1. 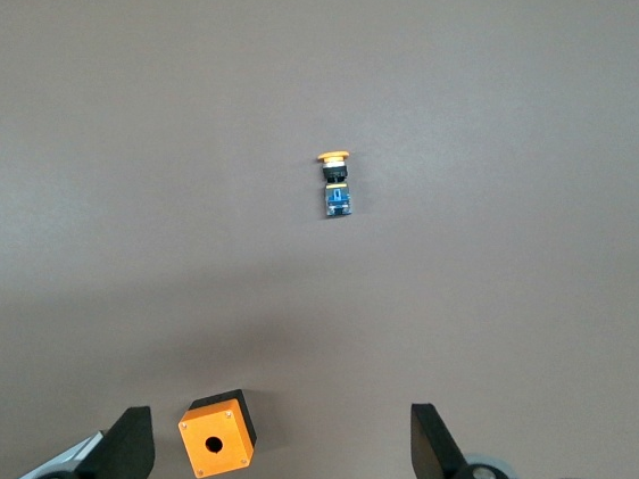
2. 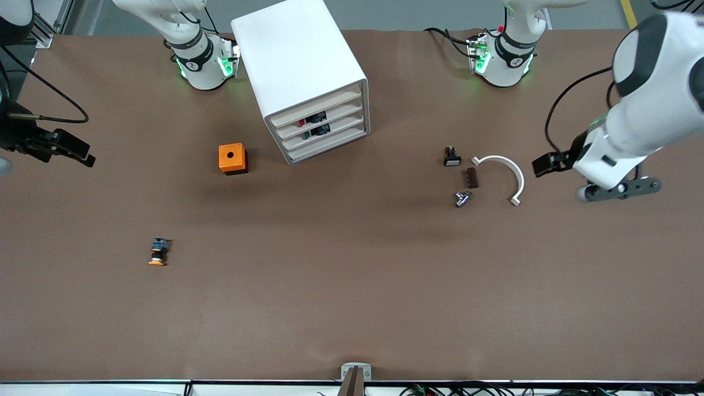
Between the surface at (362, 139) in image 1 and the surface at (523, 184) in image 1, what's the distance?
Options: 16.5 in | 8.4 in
8.4 in
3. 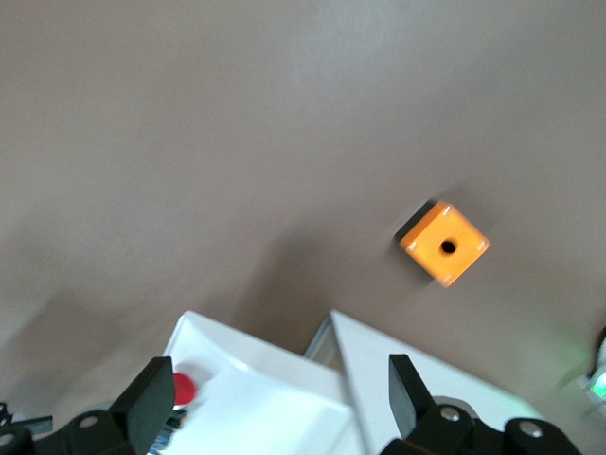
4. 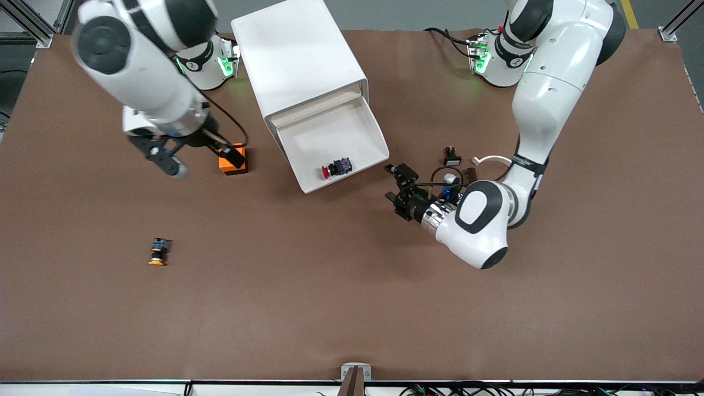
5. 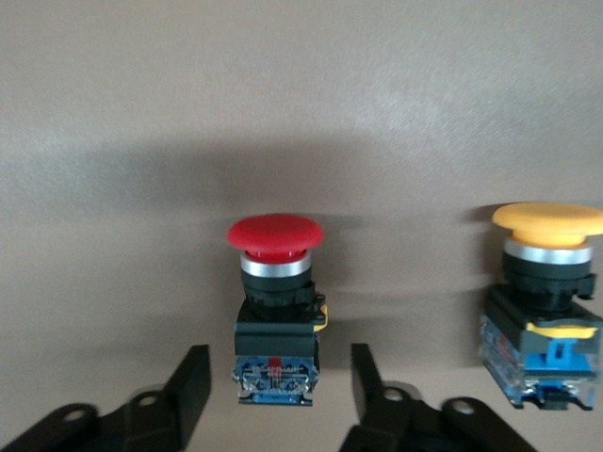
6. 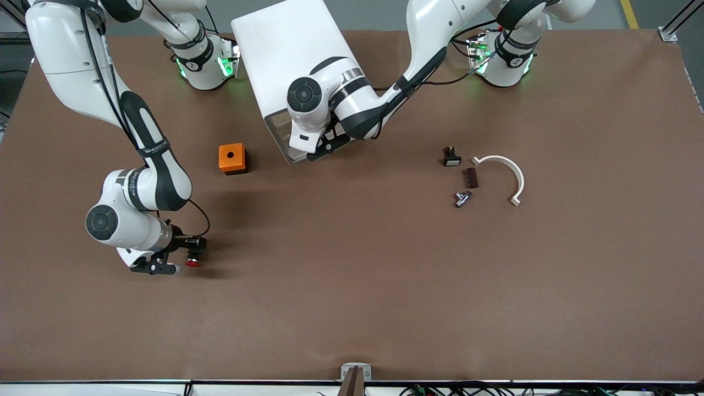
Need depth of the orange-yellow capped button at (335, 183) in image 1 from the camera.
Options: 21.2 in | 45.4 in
21.2 in
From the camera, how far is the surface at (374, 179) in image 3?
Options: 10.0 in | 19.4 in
19.4 in
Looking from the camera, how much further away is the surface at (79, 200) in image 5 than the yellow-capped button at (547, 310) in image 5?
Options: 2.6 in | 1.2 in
1.2 in
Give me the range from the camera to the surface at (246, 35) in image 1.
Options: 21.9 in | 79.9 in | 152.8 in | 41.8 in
21.9 in
